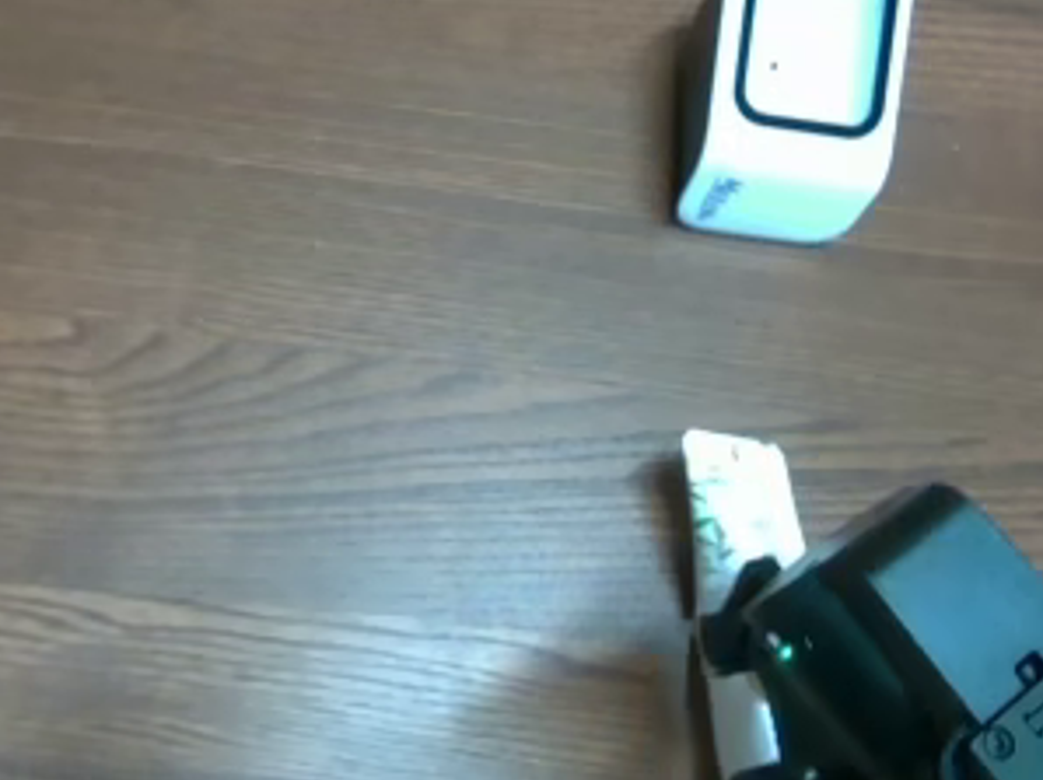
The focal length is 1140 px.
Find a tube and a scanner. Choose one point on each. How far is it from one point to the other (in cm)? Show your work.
Tube: at (743, 519), depth ~ 50.7 cm
Scanner: at (810, 75), depth ~ 51.3 cm
Offset in the image plane ~ 20.4 cm
Depth offset = 51.3 - 50.7 = 0.6 cm
Straight-line distance = sqrt(offset in the image plane**2 + depth offset**2) = sqrt(20.4**2 + 0.6**2) = 20.4 cm
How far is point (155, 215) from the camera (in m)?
0.533
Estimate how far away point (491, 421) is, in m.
0.532
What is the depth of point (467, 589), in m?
0.513
